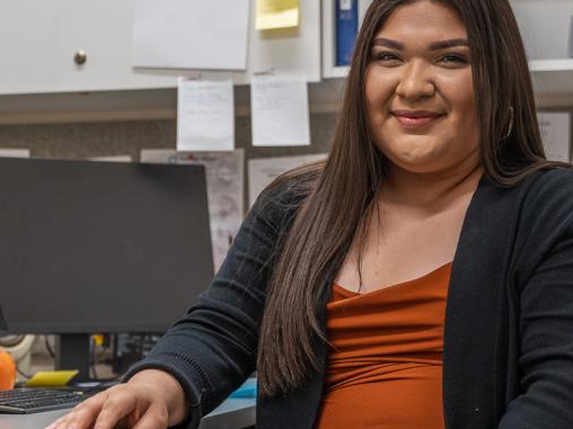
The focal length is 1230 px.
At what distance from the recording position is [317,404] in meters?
1.22

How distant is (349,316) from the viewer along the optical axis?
49.1 inches

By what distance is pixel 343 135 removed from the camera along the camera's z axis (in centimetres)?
132

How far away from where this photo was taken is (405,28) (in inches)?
50.1

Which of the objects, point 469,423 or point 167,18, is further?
point 167,18

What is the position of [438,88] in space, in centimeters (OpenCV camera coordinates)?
(15, -13, 126)

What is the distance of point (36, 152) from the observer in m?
2.29

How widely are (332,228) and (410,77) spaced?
0.58 ft

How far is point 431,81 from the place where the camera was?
126 centimetres

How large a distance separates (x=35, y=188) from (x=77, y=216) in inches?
3.0

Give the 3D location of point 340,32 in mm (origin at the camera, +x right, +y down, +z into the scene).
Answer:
(85, -293, 2017)

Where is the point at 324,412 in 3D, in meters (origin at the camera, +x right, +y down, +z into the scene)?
(0.04, 0.20, 1.23)

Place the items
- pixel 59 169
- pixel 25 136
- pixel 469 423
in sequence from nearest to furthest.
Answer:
pixel 469 423 → pixel 59 169 → pixel 25 136

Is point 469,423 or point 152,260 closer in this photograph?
point 469,423

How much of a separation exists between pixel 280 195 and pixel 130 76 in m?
0.69

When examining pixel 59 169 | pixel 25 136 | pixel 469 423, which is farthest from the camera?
pixel 25 136

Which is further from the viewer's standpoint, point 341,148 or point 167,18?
point 167,18

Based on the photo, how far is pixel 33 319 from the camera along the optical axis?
1.78m

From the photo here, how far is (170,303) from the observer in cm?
191

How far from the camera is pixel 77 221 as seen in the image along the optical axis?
1.87 m

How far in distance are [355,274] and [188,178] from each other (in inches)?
29.7

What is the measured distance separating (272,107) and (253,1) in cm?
17

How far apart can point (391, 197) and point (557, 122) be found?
89 cm
